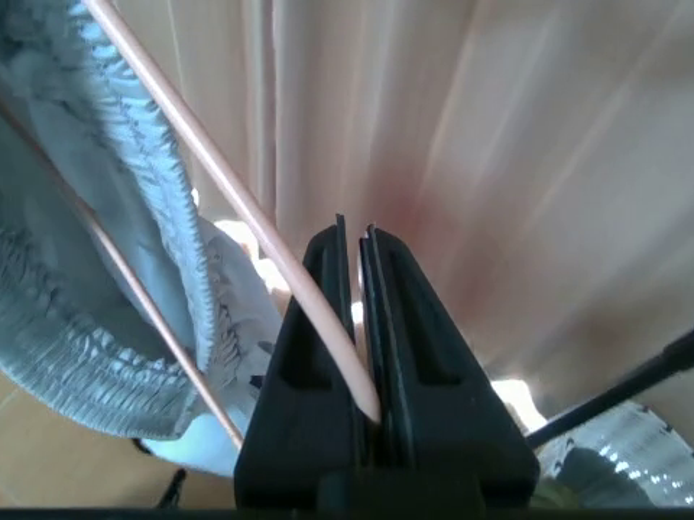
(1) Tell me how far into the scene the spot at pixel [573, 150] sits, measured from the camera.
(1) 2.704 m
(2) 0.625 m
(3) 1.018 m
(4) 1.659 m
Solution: (2)
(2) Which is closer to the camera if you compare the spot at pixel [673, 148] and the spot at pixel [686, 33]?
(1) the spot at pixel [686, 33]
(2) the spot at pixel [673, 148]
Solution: (1)
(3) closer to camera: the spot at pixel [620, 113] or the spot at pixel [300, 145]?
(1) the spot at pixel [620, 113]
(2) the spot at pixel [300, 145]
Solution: (1)
